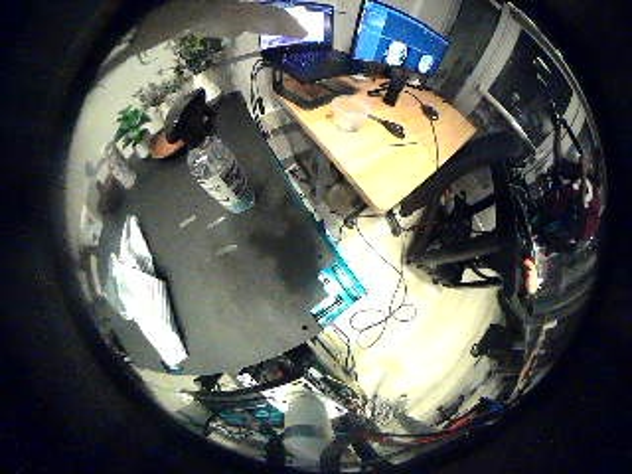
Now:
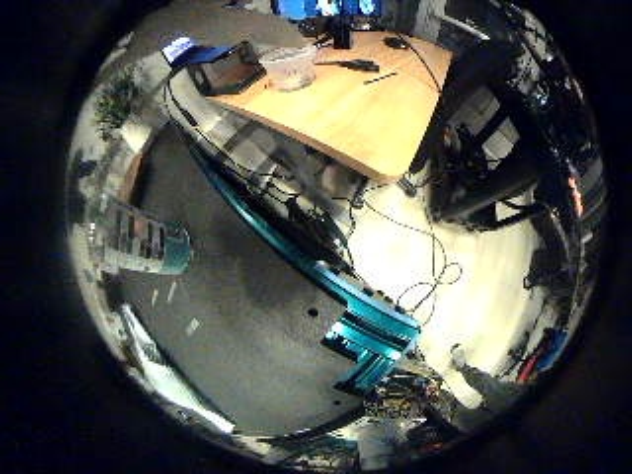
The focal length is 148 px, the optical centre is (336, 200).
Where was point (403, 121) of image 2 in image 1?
[400, 180]
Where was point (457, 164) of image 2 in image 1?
[442, 224]
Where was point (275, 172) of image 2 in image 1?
[293, 170]
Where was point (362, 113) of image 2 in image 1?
[379, 166]
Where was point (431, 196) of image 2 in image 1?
[412, 242]
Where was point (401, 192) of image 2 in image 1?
[389, 229]
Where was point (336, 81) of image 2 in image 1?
[373, 135]
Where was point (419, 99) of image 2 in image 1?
[421, 168]
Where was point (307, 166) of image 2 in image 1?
[324, 178]
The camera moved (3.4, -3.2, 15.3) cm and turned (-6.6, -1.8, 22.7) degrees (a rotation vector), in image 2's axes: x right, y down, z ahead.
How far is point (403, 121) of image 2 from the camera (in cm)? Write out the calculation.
In image 1: (400, 180)
Lens distortion: too large to triangulate
Depth by eye ≈ 21.7 cm
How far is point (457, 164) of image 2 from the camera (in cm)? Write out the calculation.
In image 1: (442, 224)
Lens distortion: too large to triangulate
Depth by eye ≈ 82.5 cm
